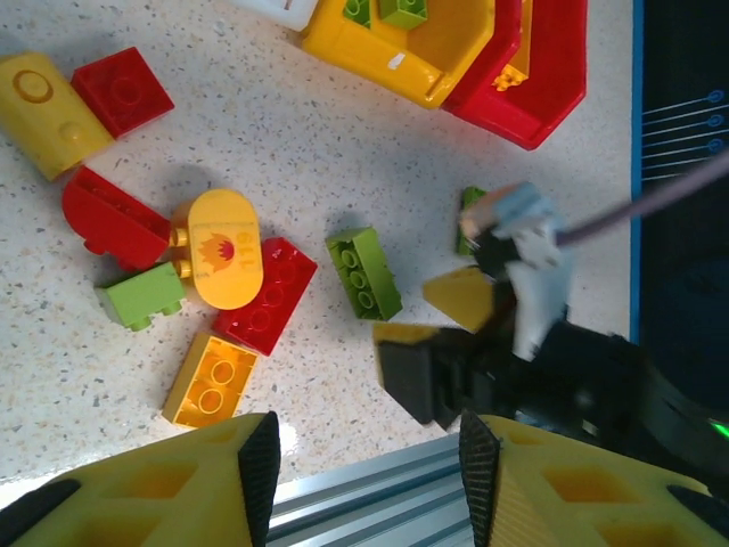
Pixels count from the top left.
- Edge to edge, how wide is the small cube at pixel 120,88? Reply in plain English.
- Around 33 millimeters, I'd say.
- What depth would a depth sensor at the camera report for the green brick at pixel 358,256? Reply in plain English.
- Its depth is about 292 millimeters.
